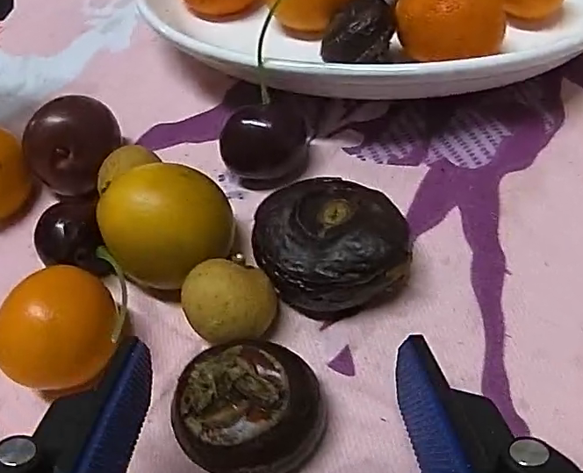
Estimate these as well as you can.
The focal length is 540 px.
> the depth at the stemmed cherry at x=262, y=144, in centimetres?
17.8 cm.
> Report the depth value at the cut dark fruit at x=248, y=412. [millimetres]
119 mm.
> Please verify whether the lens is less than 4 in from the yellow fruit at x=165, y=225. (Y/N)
N.
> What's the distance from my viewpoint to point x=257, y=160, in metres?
0.180 m.
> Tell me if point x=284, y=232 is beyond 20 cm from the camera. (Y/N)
N.
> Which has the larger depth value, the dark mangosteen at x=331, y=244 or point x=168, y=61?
Point x=168, y=61.
